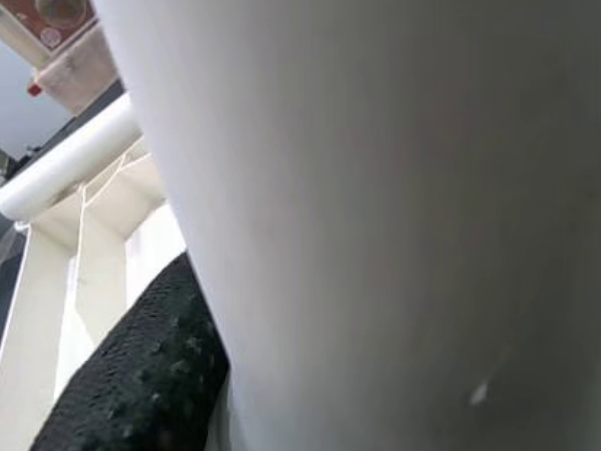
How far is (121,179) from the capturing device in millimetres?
393

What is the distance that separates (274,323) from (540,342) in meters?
0.028

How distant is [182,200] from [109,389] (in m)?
0.022

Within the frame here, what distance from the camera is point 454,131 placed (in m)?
0.049

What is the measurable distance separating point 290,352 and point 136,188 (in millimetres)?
346

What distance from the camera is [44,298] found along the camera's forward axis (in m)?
0.360

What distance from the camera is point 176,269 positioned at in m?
0.080

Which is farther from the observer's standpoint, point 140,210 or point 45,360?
point 140,210

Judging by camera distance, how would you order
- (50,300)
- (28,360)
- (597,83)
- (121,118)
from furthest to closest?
(121,118), (50,300), (28,360), (597,83)

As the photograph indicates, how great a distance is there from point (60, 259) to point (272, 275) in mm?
372

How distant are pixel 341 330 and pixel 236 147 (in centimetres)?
2.1

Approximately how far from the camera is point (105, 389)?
0.066 metres

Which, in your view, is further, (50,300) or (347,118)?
(50,300)

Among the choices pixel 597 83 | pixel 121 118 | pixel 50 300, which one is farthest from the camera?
pixel 121 118

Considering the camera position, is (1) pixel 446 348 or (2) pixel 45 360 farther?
(2) pixel 45 360

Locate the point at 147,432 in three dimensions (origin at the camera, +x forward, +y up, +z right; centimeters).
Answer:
(6.3, -2.1, -1.5)

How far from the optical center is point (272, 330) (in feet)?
0.208

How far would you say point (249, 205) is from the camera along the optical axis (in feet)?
0.185

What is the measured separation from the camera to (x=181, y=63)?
53mm

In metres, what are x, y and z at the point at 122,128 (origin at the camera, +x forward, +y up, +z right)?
(0.414, 0.065, -0.119)

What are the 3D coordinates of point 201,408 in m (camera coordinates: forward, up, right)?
(0.067, -0.020, -0.011)

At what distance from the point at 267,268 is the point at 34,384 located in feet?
0.912

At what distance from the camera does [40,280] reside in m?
0.376
